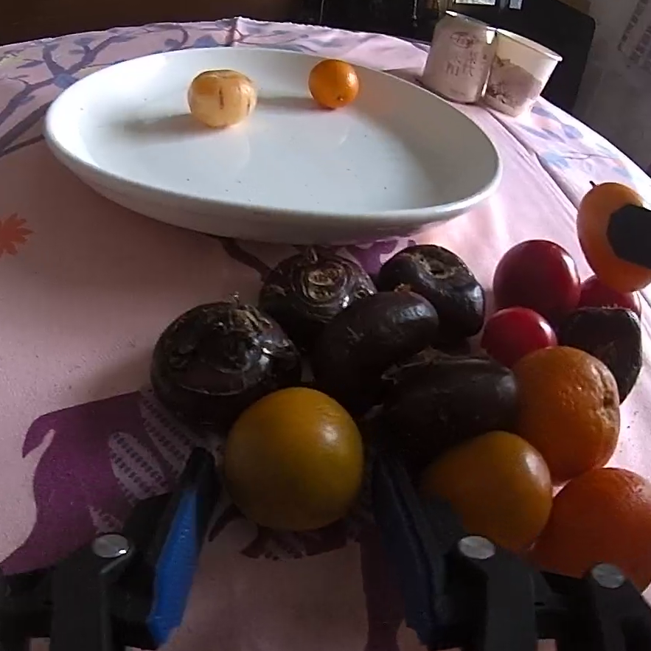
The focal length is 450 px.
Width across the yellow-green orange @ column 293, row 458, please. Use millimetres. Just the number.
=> 34
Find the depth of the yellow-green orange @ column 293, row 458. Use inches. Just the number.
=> 3.9
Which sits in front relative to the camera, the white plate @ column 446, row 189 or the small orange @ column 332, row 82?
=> white plate
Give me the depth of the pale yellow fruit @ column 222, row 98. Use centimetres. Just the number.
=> 23.0
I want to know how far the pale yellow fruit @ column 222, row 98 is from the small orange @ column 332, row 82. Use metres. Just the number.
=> 0.094
